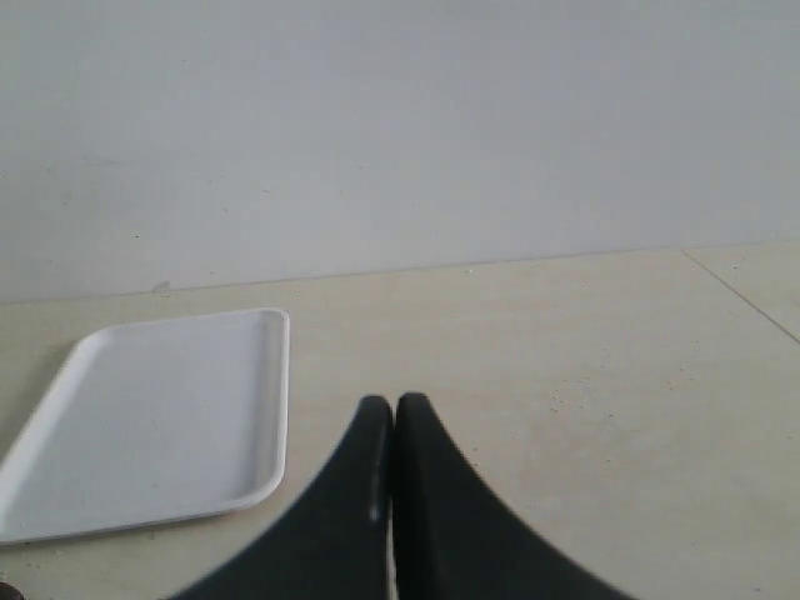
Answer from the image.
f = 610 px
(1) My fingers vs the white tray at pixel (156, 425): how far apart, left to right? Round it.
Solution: 18 cm to the left.
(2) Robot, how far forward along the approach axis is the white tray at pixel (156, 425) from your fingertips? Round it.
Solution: Approximately 30 cm.
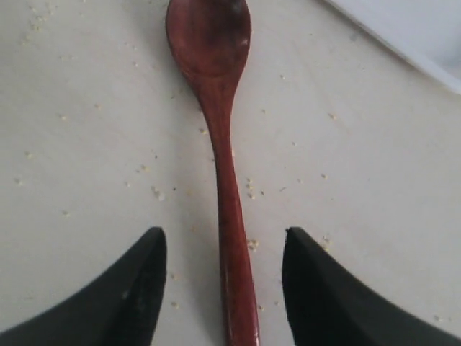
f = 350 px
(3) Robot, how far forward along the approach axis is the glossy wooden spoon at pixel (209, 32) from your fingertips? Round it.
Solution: Approximately 8 cm.
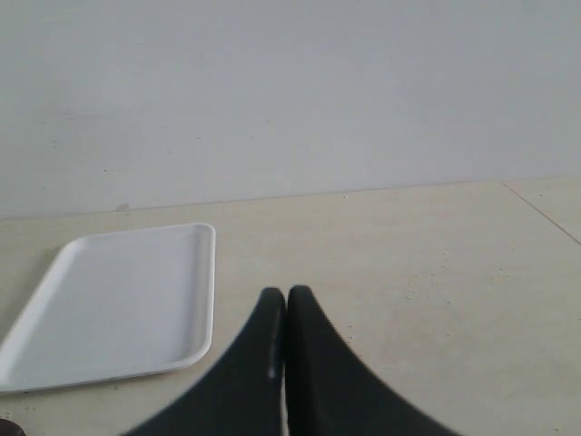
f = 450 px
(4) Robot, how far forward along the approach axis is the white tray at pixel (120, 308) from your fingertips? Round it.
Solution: Approximately 30 cm.
